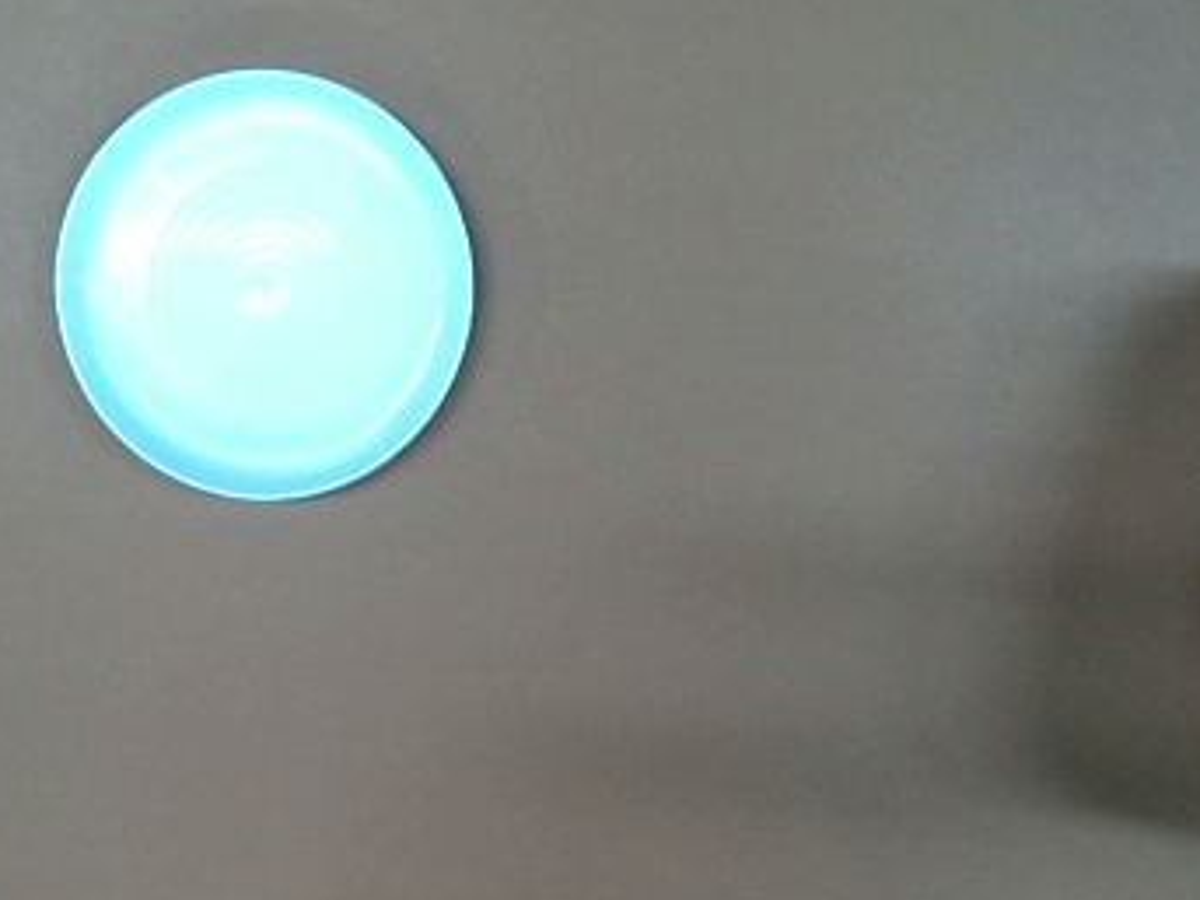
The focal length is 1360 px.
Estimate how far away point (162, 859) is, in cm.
66.3
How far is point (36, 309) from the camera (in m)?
0.615
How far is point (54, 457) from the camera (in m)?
0.628
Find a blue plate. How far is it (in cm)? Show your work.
Location: (267, 253)
Opposite edges: (264, 71), (264, 499)
Size in the image = 499 − 71 = 428 px
True size ≈ 18.3 cm
Depth = focal length × true size ÷ size in the image = 1360 × 18.3 ÷ 428 = 58.1 cm
